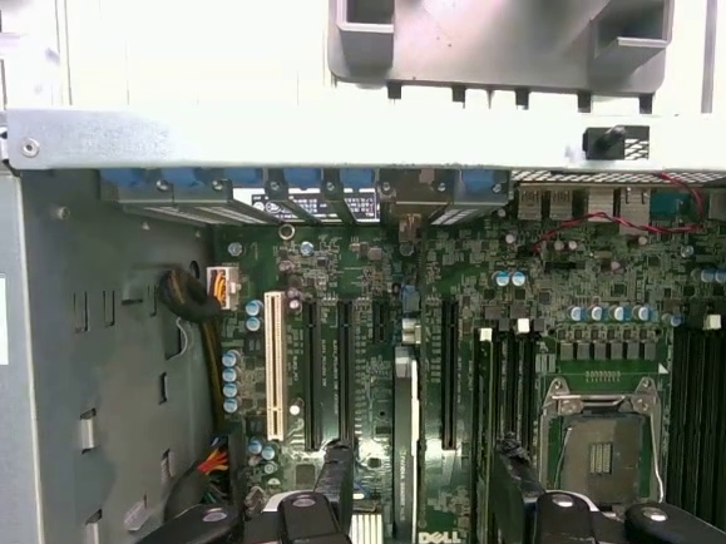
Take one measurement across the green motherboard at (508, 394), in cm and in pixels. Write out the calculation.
Real size ≈ 27.3 cm
Edges: (227, 414), (671, 384)
Apparent size = √((671 − 227)² + (414 − 384)²) = 445 px
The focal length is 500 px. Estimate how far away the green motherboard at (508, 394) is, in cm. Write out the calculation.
Distance from the camera = focal length × real size / apparent size = 500 × 27.3 / 445 = 30.7 cm
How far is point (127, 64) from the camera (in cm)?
29.5
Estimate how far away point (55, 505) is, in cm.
15.8
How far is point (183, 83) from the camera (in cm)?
29.5
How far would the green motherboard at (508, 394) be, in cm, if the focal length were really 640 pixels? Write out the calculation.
Distance from the camera = focal length × real size / apparent size = 640 × 27.3 / 445 = 39.3 cm
